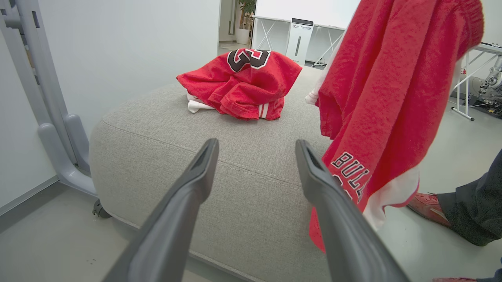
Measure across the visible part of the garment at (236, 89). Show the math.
Actual size ~ 12.0 cm
Endpoints: (234, 117), (241, 48)
Size in the image = sqrt((241 - 234)**2 + (117 - 48)**2) = 69 px
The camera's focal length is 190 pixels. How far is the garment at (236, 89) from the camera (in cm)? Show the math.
Distance = focal length * actual size / size in the image = 190 * 12.0 / 69 = 33.0 cm
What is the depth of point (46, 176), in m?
0.487
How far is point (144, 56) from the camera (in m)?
0.700
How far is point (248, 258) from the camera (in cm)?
30.4
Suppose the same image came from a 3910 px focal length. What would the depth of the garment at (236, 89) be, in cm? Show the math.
Distance = focal length * actual size / size in the image = 3910 * 12.0 / 69 = 680.0 cm
